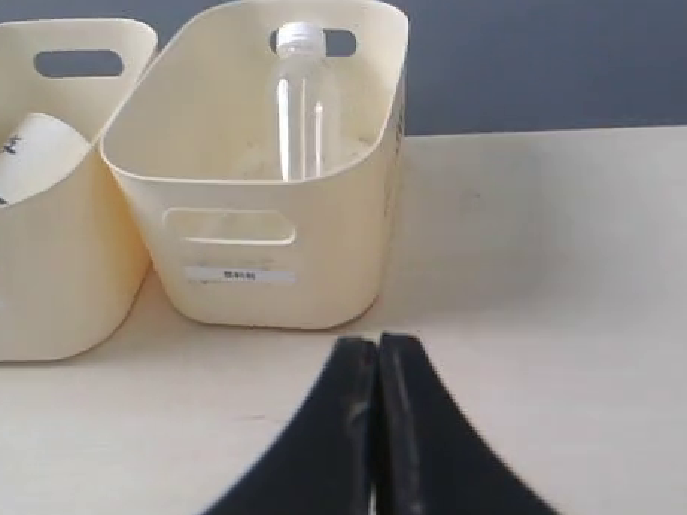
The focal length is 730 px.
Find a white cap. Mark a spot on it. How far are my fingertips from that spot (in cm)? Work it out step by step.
Where the fingertips would meet: at (379, 387), depth ≈ 12.0 cm
White cap: at (303, 36), depth ≈ 59.5 cm
Forward = object depth − fingertip depth = 59.5 − 12.0 = 47.5 cm
Right of the fingertips ≈ -6.4 cm
Down from the fingertips ≈ -15.8 cm
Total distance = √(forward² + right² + down²) = √(47.5² + (-6.4)² + (-15.8)²) = 50.5 cm
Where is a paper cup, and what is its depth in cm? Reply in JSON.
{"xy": [45, 148], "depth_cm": 60.2}
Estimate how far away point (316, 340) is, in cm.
50.0
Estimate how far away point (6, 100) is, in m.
0.622
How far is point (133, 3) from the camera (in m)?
0.951
